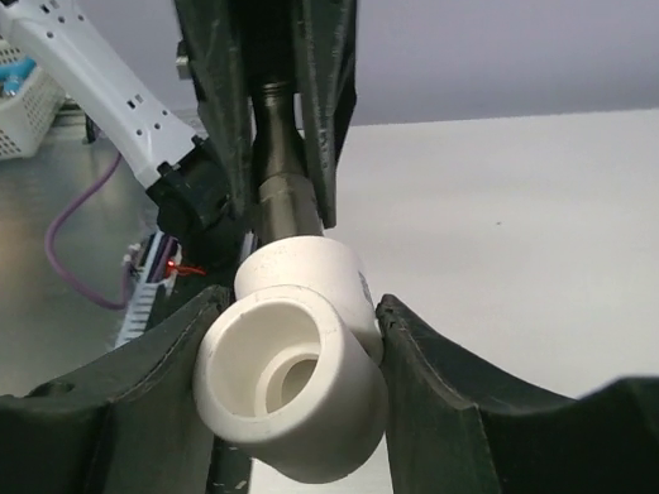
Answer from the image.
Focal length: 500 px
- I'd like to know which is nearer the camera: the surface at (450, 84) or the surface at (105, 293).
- the surface at (105, 293)
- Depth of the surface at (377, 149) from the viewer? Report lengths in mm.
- 694 millimetres
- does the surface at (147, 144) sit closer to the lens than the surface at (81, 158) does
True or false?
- true
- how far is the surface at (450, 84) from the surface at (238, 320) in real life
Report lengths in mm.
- 721 millimetres
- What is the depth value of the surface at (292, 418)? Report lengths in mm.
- 91 millimetres
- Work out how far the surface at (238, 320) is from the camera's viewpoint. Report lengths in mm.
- 107 millimetres
